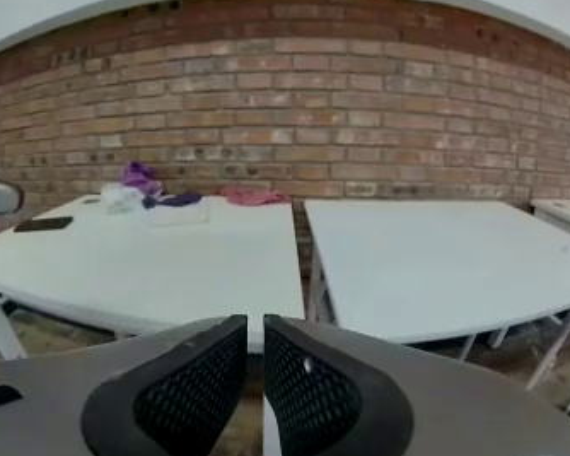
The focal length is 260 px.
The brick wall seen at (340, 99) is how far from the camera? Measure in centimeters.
74.8 centimeters

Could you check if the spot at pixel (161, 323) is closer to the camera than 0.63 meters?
yes

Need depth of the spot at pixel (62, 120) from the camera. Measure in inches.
28.5 inches

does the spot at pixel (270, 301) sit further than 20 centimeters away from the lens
yes

